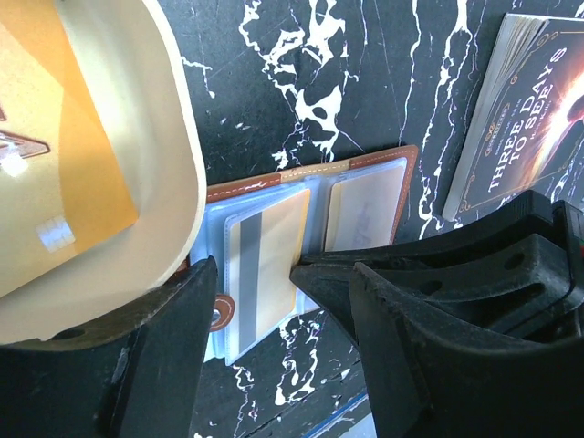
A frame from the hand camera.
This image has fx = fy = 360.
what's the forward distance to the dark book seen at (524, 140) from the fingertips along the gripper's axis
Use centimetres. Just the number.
15.7
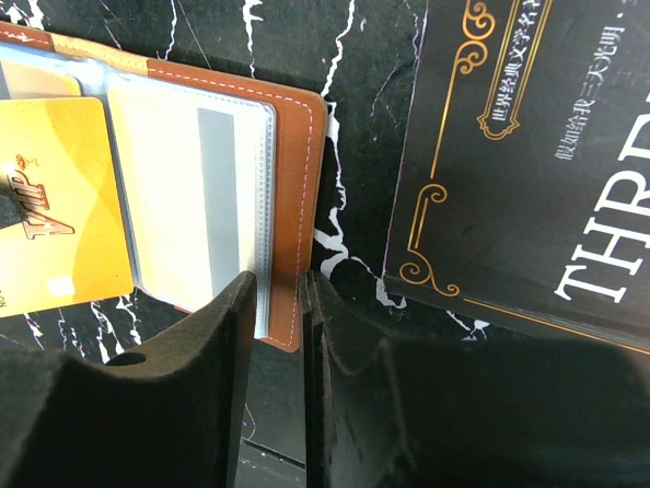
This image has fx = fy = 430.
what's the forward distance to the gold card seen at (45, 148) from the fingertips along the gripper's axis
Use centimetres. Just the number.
2.8
